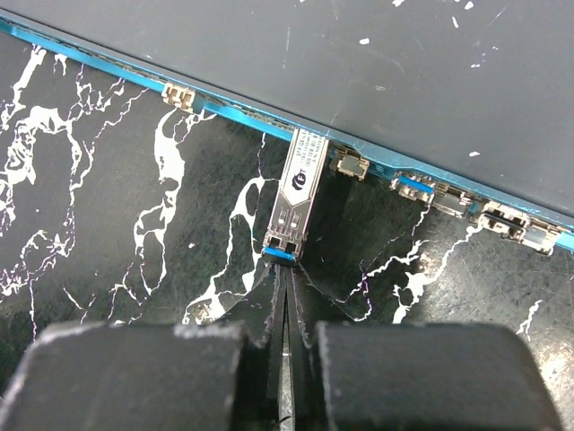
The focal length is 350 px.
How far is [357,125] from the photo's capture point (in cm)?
10.8

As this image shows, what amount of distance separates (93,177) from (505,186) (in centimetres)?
18.3

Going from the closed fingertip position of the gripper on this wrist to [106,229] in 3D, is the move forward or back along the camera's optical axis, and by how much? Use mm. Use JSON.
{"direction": "forward", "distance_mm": 31}

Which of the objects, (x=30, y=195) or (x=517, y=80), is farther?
(x=30, y=195)

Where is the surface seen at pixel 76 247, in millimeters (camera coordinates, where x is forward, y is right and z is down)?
(185, -114, 15)

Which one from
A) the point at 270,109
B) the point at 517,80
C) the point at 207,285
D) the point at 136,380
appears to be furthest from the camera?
the point at 207,285

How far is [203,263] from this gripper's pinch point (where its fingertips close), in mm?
44

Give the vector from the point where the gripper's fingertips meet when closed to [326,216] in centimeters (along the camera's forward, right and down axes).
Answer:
(0.2, 1.7, -2.0)

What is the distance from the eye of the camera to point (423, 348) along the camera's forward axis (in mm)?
33

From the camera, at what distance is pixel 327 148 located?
117 millimetres

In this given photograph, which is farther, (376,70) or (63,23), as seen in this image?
(63,23)

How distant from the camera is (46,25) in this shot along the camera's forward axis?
0.14m

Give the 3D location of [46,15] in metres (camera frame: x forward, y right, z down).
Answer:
(0.136, -0.096, -0.080)

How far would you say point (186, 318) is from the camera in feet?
0.56

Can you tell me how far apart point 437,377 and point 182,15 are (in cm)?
13.4

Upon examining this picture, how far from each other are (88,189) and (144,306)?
0.07 m

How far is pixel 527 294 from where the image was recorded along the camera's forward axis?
0.13m

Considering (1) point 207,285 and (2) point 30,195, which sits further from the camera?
(2) point 30,195

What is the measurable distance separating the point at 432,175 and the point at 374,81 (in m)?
0.03

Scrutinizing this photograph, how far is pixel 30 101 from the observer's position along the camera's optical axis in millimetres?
191

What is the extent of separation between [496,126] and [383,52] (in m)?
0.04

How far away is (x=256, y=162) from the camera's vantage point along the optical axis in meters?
0.16

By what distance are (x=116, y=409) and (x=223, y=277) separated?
13.6 centimetres

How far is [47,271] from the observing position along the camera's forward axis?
19.1 centimetres

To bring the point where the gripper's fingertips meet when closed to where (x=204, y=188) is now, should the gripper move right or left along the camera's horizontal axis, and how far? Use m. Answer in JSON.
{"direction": "left", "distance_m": 0.039}

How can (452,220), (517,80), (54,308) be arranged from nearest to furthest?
(517,80)
(452,220)
(54,308)

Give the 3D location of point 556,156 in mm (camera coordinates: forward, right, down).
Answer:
(94, 72, -17)
